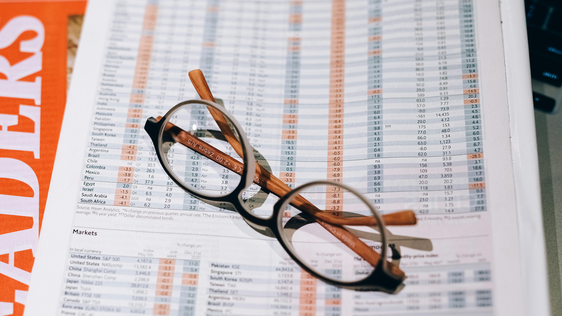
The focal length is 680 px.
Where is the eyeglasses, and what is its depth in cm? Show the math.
Pixel: (293, 212)
Endpoints: (149, 119), (403, 284)
Apparent size = √((403 - 149)² + (284 - 119)²) = 303 px
Physical size ≈ 13.2 cm
Distance from the camera = focal length × physical size / apparent size = 680 × 13.2 / 303 = 29.6 cm
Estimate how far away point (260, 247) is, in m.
0.292
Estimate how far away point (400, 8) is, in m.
0.326
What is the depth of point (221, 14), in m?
0.339
